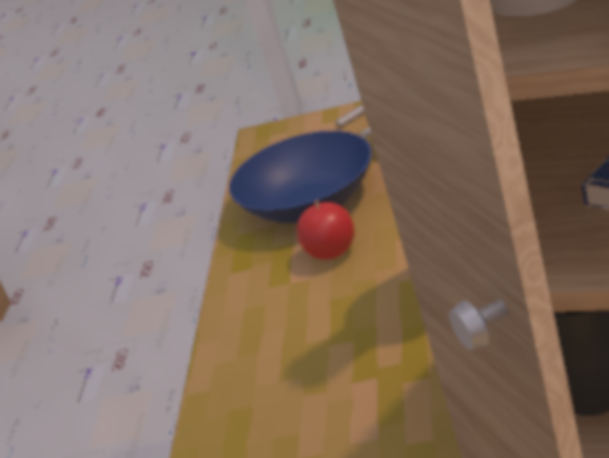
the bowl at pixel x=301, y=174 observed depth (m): 1.32
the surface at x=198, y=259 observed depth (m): 2.87
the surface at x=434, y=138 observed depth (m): 0.58
